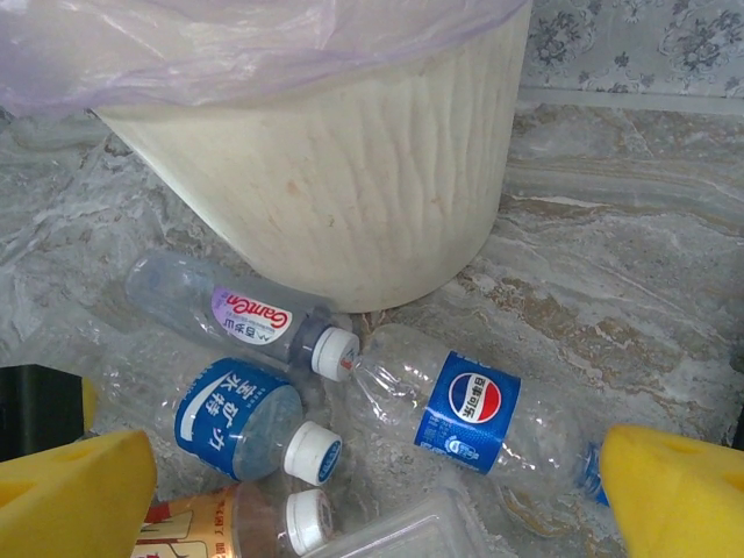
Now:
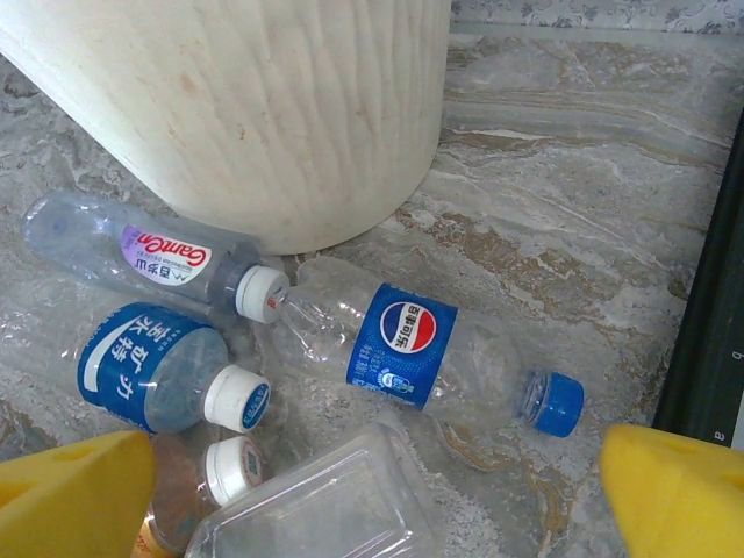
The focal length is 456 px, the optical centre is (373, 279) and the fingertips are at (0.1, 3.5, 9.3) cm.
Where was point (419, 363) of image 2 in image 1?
[485, 433]
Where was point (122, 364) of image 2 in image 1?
[215, 418]
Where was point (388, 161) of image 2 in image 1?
[455, 235]
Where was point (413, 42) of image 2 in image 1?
[485, 139]
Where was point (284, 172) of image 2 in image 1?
[363, 250]
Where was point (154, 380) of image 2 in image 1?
[242, 434]
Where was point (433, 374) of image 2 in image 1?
[498, 444]
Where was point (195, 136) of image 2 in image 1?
[291, 224]
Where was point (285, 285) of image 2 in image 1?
[356, 346]
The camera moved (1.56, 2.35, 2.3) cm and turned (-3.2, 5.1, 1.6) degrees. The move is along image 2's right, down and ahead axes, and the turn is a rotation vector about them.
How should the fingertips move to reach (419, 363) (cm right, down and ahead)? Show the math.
Match in image 1: (485, 433)
Lens distortion: small
Corrected for the turn = (485, 433) rotated by (3.2, -5.1, -1.6) degrees = (445, 400)
Disparity in y = 400 − 363 = 37 px
Pixels from centre = 400 − 279 = 121 px
Depth = (focal length × move down − pixels from centre × move ahead) / disparity = (456 × 2.35 − 121 × 2.3) / 37 = (1071.6 − 278.3) / 37 = 793.3 / 37 = 21.4 cm
Right of the camera = (x − centre x) × depth / focal length = (419 − 373) × 21.4 / 456 = 2.2 cm
Down from the camera = (y − centre y) × depth / focal length = (363 − 279) × 21.4 / 456 = 3.9 cm
From the fingertips = (right, down, depth) − fingertips = (2.2, 3.9, 21.4) − (0.1, 3.5, 9.3) = (2.1, 0.4, 12.1) cm
Between the fingers? no
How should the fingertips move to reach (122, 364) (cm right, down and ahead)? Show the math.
Match in image 1: (215, 418)
Lens distortion: small
Corrected for the turn = (215, 418) rotated by (3.2, -5.1, -1.6) degrees = (175, 400)
Disparity in x = 175 − 122 = 53 px
Pixels from centre = 175 − 373 = -198 px
Depth = (focal length × move right − pixels from centre × move ahead) / disparity = (456 × 1.56 − (-198) × 2.3) / 53 = (711.36 − (-455.4)) / 53 = 1166.76 / 53 = 22.0 cm
Right of the camera ≈ -12.2 cm
Down from the camera ≈ 4.2 cm
From the fingertips = (right, down, depth) − fingertips = (-12.2, 4.2, 22.0) − (0.1, 3.5, 9.3) = (-12.3, 0.7, 12.7) cm
Between the fingers? no
